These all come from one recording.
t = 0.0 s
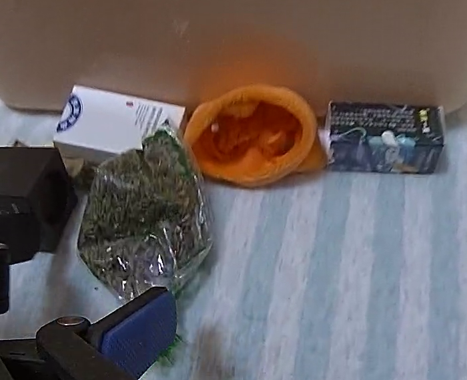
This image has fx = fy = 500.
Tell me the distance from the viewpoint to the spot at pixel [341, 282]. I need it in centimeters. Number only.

18.6

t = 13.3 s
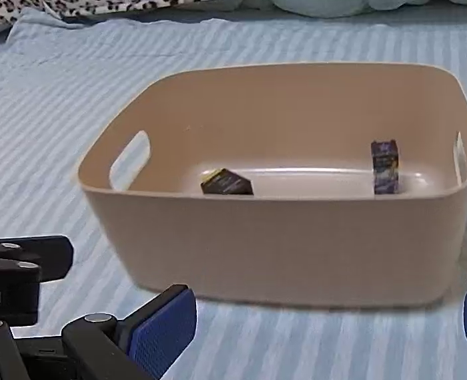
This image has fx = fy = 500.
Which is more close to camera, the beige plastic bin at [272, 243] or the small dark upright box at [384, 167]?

beige plastic bin

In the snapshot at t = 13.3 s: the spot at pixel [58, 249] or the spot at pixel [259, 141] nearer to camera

spot at pixel [58, 249]

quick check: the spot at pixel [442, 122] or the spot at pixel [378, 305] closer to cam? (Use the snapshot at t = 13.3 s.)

spot at pixel [378, 305]

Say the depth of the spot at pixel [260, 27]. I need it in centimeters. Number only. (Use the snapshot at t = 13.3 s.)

79.9

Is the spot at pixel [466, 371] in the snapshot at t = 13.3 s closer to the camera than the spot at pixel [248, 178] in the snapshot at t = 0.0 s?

No

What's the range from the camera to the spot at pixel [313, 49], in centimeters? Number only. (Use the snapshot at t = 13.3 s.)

72.6

